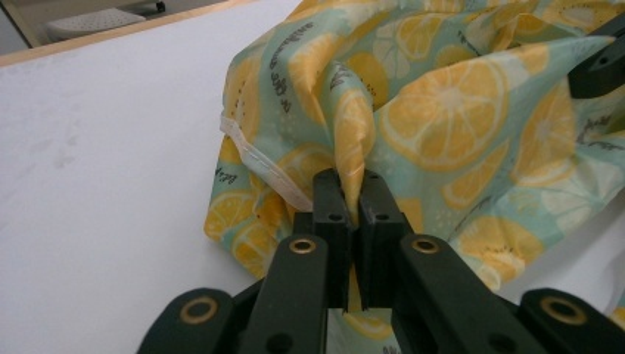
<question>What's the z-distance of the printed fabric at (354, 148) from the camera in mm?</question>
<answer>95 millimeters</answer>
<question>For the spot at pixel (64, 179) and the spot at pixel (198, 294), which is farther from the camera?</question>
<answer>The spot at pixel (64, 179)</answer>
<question>camera to the spot at pixel (286, 105) longer than camera to the spot at pixel (236, 126)?</question>
<answer>No</answer>
<question>How far does the spot at pixel (485, 103) lie from the point of view of this shot in mm?</question>
<answer>113 millimeters</answer>
